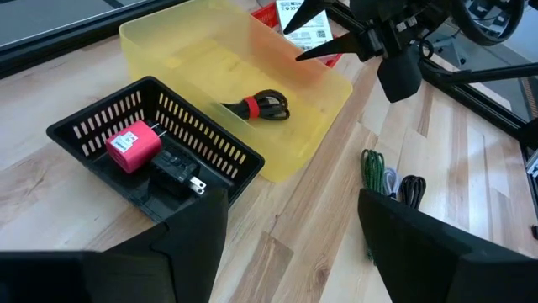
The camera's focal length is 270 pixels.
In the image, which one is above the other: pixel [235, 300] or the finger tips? The finger tips appear above pixel [235, 300] in the image.
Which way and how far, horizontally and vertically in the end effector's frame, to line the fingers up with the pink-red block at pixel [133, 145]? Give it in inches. Move 6 in to the left and 1 in down.
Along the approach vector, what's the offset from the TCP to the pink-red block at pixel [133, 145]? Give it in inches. Roughly 6 in ahead of the tips.
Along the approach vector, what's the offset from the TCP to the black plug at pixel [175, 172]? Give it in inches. Roughly 6 in ahead of the tips.
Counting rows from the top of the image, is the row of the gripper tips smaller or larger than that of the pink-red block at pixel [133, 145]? The row number is larger for the gripper tips.
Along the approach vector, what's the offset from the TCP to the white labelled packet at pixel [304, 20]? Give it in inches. Roughly 8 in ahead of the tips.
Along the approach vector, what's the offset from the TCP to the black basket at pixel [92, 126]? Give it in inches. Roughly 6 in ahead of the tips.
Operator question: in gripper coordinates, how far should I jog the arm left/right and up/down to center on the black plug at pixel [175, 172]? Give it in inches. To line the gripper up with the black plug at pixel [175, 172] in its own frame, it should move 4 in to the left and 2 in down.
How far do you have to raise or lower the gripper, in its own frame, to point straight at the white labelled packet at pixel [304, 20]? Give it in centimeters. Move the gripper 9 cm up.
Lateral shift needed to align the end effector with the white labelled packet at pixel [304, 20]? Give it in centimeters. Looks like 2 cm to the right.
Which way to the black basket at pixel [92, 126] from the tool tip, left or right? The answer is left.
